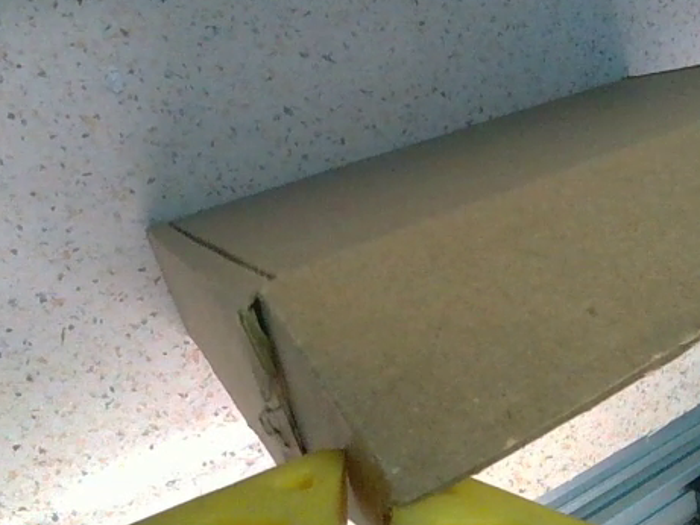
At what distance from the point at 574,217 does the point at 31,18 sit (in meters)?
0.210

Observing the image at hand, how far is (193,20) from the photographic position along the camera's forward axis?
0.806 ft

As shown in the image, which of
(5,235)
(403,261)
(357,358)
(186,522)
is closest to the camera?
(186,522)

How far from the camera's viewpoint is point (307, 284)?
0.384ft

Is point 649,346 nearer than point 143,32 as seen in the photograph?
Yes

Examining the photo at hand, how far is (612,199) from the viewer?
13.6cm

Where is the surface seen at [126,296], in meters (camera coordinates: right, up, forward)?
(-0.094, -0.014, 0.248)

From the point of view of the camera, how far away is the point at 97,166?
0.238 meters

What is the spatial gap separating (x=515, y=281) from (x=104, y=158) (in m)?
0.186

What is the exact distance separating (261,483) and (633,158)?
0.124m

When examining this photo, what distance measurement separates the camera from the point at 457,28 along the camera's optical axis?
0.295 meters

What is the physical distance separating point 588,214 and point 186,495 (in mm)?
221

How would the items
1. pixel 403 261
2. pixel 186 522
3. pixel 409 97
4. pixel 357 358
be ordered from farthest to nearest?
pixel 409 97 > pixel 403 261 > pixel 357 358 > pixel 186 522

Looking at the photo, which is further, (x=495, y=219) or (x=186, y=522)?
(x=495, y=219)

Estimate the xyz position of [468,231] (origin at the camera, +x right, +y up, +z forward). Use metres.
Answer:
(0.026, 0.007, 0.129)

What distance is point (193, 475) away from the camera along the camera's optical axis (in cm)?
26.9

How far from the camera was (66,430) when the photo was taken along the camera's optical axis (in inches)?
9.64

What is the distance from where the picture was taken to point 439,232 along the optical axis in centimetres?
13.0

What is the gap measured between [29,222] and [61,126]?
0.129 ft

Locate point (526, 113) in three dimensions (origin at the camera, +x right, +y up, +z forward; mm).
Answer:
(89, 76, 299)

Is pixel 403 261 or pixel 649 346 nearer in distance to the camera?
pixel 649 346

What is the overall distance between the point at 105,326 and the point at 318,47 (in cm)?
15.3

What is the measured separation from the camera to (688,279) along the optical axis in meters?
0.113
